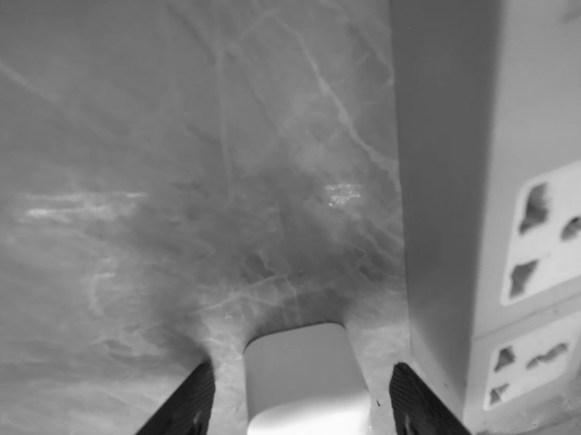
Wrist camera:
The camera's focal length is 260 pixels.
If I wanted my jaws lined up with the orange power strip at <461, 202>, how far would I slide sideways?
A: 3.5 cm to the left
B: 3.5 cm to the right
B

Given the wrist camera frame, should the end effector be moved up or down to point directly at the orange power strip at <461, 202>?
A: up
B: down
A

